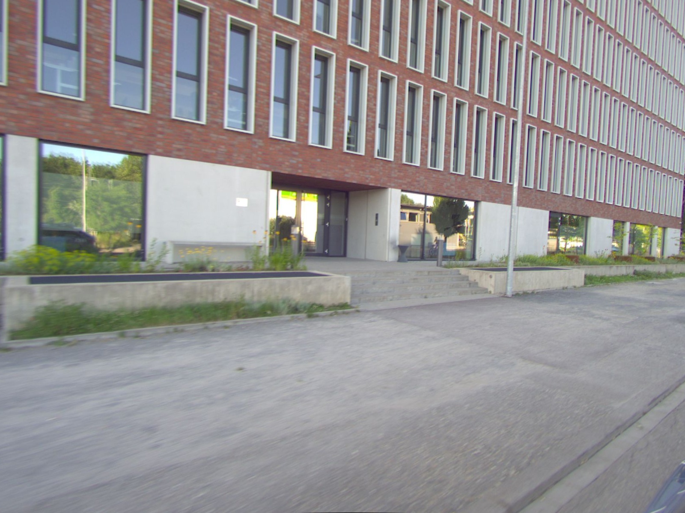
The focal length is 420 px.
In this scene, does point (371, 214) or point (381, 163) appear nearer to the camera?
point (381, 163)

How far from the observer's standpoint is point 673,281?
708 inches

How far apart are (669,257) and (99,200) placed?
1242 inches

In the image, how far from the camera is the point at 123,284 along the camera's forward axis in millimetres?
6438

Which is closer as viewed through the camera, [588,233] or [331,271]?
[331,271]

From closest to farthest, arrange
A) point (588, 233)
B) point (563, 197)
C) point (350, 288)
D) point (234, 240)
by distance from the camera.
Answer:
point (350, 288) → point (234, 240) → point (563, 197) → point (588, 233)

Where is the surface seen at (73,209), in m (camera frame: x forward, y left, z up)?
(9.94, 6.18, 1.05)

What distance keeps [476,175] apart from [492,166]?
1151mm

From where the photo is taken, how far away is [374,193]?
52.2 ft

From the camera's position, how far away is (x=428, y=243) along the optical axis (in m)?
18.2

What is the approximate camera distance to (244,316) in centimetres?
698

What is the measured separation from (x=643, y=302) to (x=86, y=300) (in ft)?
41.5

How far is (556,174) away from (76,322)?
75.6 feet

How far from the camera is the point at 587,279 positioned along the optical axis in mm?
15566

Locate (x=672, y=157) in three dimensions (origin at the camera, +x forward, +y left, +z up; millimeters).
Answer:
(31867, -25342, 7301)

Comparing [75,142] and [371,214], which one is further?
[371,214]

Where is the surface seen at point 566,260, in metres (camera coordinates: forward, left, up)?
(18.32, -9.79, -0.20)

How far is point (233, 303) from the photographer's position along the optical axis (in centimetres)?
727

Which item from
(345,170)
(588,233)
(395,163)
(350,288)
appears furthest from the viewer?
(588,233)

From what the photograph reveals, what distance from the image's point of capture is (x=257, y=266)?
9.64 metres

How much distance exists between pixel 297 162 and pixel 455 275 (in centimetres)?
576

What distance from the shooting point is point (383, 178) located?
49.4 ft

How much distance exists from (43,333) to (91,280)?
138 centimetres
